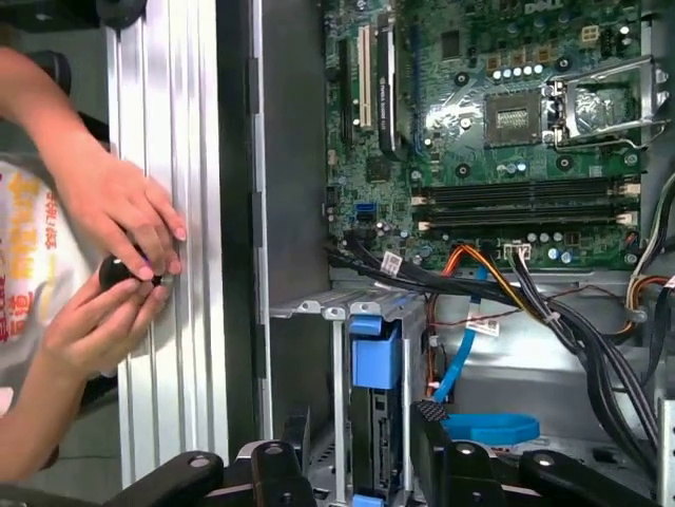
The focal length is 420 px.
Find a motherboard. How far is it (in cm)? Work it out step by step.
Pixel: (481, 116)
Opposite edges: (327, 134), (643, 134)
Size in pixels = 643 - 327 = 316 px
Real size ≈ 24.5 cm
Depth = focal length × real size / size in pixels = 420 × 24.5 / 316 = 32.6 cm
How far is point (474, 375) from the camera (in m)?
0.36
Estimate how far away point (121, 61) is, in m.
0.49
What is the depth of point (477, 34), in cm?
33.5
